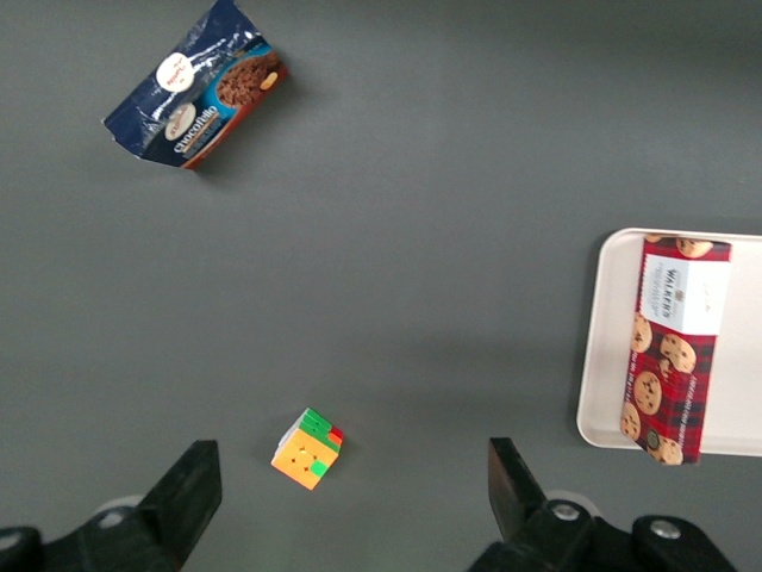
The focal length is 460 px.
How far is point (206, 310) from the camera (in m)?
0.55
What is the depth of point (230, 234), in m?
0.53
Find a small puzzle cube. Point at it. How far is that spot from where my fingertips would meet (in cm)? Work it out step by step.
Where the fingertips would meet: pixel (350, 440), depth ≈ 16.3 cm
Small puzzle cube: pixel (307, 448), depth ≈ 51.1 cm
Ahead = object depth − fingertip depth = 51.1 − 16.3 = 34.8 cm
Right of the fingertips ≈ -7.3 cm
Down from the fingertips ≈ 12.1 cm
Total distance = √(ahead² + right² + down²) = √(34.8² + (-7.3)² + 12.1²) = 37.6 cm
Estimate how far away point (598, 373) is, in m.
0.56
